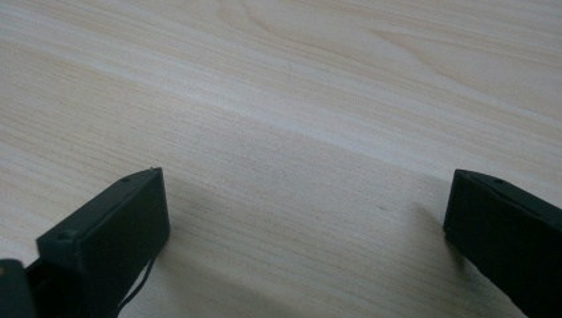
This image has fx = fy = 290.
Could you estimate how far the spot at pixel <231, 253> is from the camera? 3.7 in or so.
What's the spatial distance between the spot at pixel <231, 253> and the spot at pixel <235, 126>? I'd say 1.9 in.
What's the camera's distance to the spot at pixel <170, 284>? Depth: 3.5 in.
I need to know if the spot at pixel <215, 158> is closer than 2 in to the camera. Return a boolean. false
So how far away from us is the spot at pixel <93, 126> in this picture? I'd say 4.6 in.
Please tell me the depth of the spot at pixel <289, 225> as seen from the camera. Maybe 3.8 in.
